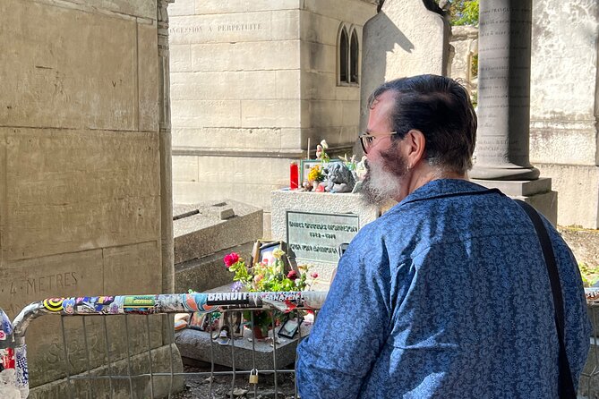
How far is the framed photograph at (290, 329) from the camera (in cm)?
572.7
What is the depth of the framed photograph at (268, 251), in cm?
705.5
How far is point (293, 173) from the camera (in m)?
9.68
